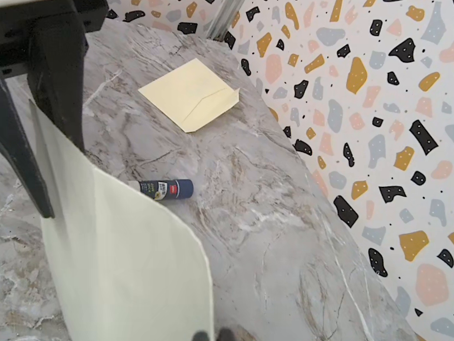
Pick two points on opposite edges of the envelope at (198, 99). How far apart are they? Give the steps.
True size ~ 12.6 cm
Opposite edges: (168, 73), (217, 116)
Apparent size = sqrt((217 - 168)**2 + (116 - 73)**2) = 65 px
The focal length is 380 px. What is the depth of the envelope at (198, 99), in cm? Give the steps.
Distance = focal length * true size / apparent size = 380 * 12.6 / 65 = 73.7 cm
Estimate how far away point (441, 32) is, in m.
0.603
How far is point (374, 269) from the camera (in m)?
0.681
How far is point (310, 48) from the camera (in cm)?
79.3
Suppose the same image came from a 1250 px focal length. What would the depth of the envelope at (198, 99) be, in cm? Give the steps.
Distance = focal length * true size / apparent size = 1250 * 12.6 / 65 = 242.3 cm
